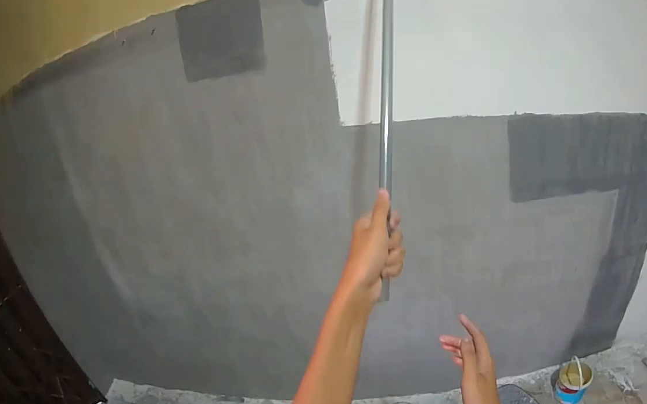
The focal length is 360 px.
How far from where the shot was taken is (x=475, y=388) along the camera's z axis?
1.277ft

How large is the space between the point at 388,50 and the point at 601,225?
1.262 m

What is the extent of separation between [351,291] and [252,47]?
890mm

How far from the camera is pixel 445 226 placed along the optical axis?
1.249m

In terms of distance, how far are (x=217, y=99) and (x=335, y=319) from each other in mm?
935

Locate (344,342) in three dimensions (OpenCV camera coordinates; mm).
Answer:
(22, 168, 401)

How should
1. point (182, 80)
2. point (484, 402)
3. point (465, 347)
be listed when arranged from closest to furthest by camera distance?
point (484, 402) → point (465, 347) → point (182, 80)

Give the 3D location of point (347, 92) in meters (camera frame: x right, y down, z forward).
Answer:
(0.070, -0.337, 1.061)

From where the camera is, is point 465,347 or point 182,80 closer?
point 465,347

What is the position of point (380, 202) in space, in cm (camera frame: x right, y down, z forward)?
(7.6, 0.1, 47.0)

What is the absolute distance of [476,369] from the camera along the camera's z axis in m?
0.407

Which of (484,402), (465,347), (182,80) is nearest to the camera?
(484,402)

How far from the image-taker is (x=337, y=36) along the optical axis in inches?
38.54

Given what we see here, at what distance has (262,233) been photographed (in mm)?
1343

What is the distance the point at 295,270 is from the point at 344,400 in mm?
1045

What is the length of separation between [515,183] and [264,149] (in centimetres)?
87.9

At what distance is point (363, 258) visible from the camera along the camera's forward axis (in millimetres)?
423

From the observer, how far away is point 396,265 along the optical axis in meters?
0.457

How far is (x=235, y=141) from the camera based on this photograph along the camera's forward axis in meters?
1.180

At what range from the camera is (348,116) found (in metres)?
1.092

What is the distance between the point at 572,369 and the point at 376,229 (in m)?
1.730
